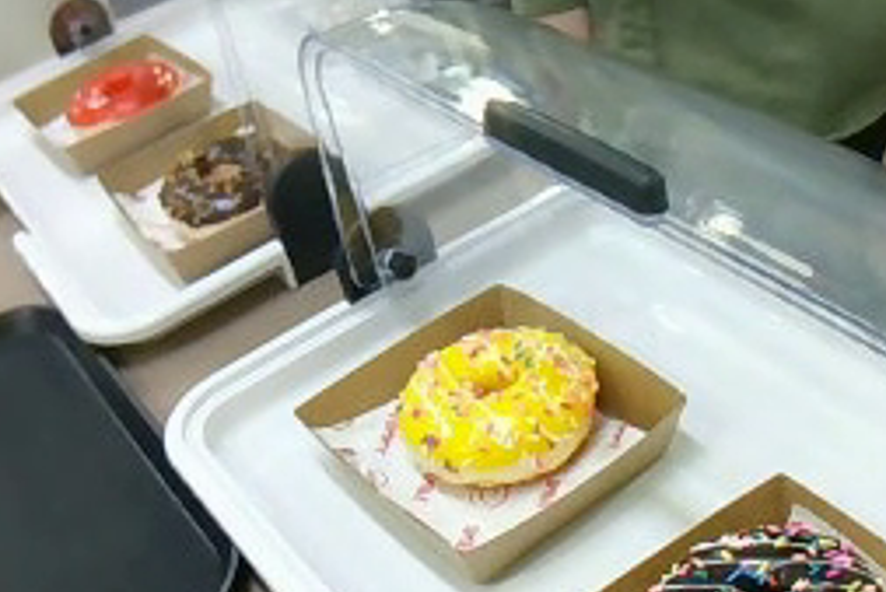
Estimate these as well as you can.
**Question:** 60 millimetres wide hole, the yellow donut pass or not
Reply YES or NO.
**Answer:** NO

